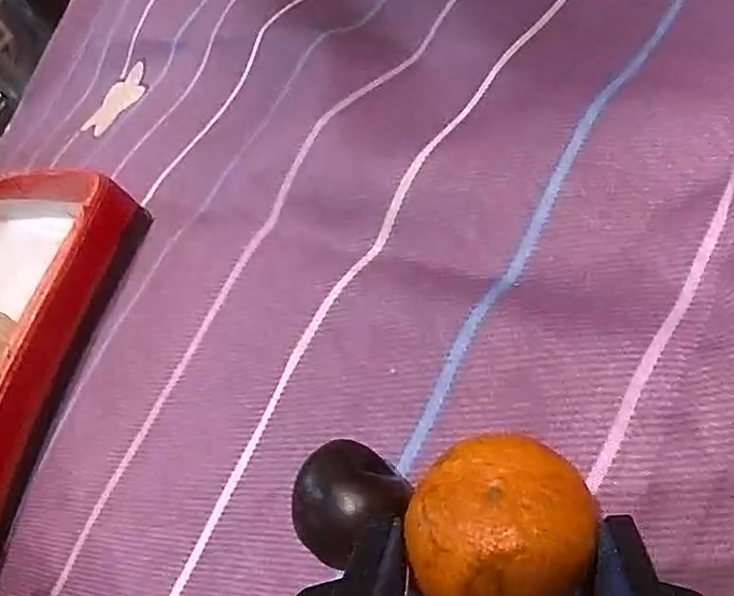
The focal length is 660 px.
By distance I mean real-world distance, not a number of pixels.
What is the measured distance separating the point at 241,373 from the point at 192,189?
9.7 centimetres

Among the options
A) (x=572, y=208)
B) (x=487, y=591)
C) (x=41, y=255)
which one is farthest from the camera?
(x=41, y=255)

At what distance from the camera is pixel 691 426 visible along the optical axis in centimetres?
12.2

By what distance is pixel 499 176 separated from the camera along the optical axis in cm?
18.2

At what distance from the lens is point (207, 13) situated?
13.04 inches

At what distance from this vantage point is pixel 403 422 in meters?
0.157

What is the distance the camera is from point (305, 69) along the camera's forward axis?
258mm

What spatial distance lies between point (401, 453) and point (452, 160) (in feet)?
0.293

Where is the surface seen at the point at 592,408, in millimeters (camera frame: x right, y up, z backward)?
(48, -24, -135)

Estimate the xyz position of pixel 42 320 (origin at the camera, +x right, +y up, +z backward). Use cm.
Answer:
(-11.6, -0.5, -21.5)

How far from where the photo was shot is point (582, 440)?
0.435 ft

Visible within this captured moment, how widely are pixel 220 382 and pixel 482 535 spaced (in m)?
0.109

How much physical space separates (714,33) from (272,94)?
0.550 feet

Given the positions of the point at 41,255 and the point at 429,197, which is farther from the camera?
the point at 41,255

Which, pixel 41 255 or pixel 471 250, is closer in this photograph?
pixel 471 250

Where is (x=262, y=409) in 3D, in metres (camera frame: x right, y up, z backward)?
(-0.029, -0.030, -0.180)

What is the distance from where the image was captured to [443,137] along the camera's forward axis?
20.1 cm

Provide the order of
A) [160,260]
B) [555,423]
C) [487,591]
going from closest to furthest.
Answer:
1. [487,591]
2. [555,423]
3. [160,260]

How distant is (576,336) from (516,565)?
0.203 feet

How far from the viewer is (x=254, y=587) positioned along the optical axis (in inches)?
6.01

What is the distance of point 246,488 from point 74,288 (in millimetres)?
110

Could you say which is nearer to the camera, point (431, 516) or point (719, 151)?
point (431, 516)

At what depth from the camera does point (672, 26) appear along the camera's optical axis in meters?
0.188
